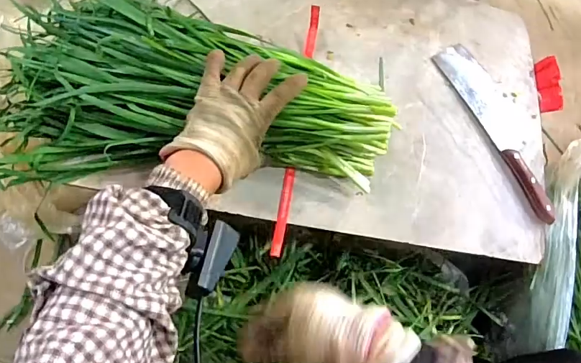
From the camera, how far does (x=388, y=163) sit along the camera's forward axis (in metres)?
0.55

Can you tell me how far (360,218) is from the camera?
20.54 inches

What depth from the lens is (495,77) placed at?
2.021 feet

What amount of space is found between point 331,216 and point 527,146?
331mm

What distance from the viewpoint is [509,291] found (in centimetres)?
62.1

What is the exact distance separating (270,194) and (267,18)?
0.25 metres

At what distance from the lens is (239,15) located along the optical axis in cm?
58.0

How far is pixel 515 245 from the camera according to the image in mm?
538

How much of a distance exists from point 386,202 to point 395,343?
0.22 m

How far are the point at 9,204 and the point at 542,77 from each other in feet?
2.91

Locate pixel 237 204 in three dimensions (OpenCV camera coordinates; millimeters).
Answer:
(-61, 26, 506)

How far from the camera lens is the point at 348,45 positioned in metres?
0.59

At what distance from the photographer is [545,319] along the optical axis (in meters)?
0.54

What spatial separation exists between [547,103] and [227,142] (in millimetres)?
527

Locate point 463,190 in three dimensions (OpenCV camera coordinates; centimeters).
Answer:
(22.6, 0.9, 54.8)

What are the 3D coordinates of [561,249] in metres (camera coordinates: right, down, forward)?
(0.390, 0.091, 0.542)

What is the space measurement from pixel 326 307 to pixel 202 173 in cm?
16.2

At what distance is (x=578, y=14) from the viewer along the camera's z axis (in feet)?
3.86
